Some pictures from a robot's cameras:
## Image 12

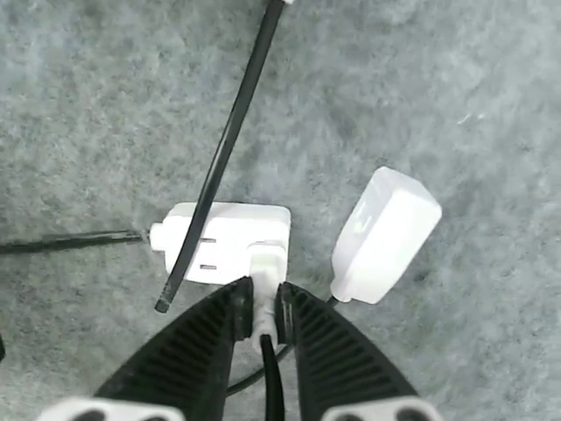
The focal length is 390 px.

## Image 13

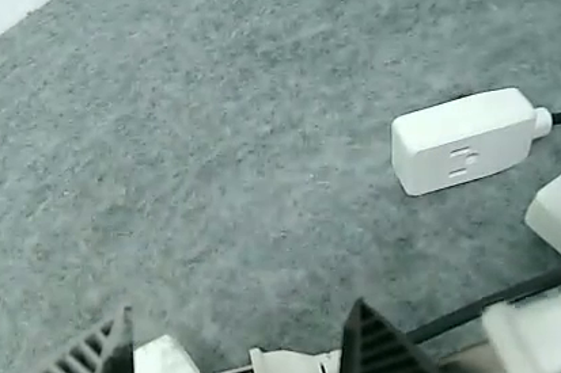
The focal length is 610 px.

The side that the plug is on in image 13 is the right.
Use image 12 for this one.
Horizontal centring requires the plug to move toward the left.
